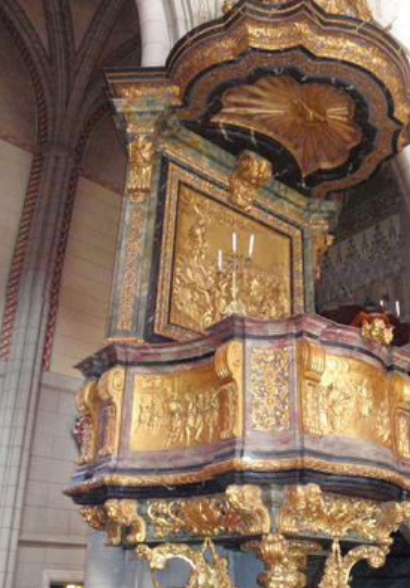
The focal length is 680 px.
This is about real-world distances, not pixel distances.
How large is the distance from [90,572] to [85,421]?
1033mm

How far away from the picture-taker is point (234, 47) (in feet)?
15.9

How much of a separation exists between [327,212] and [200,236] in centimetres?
160

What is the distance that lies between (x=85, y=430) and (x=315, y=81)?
3.03 meters

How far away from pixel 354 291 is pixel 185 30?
362 inches

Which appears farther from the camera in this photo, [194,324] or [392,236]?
[392,236]

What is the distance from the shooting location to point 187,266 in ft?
17.4

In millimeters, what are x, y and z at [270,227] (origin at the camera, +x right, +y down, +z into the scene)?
(594, -595, 6137)

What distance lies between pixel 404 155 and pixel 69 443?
5.99 m

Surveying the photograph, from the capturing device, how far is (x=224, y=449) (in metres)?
3.55

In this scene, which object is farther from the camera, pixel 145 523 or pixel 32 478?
pixel 32 478

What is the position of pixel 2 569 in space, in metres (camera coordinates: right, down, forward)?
(-2.41, 3.28, 8.12)

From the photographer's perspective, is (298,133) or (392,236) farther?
(392,236)

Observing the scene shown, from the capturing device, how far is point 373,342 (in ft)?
13.5

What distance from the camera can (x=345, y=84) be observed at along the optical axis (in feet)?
16.9

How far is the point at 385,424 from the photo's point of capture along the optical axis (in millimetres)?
4032

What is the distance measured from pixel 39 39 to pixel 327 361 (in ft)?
29.4

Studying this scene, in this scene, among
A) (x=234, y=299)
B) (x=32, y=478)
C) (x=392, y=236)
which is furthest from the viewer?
(x=392, y=236)

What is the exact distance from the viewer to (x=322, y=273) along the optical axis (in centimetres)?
1562

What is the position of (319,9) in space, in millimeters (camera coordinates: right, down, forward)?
(801, -1971, 4773)

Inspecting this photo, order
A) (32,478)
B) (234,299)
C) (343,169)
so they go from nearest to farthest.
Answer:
(234,299) < (343,169) < (32,478)

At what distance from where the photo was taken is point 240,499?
3431 mm

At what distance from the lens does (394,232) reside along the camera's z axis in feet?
46.3
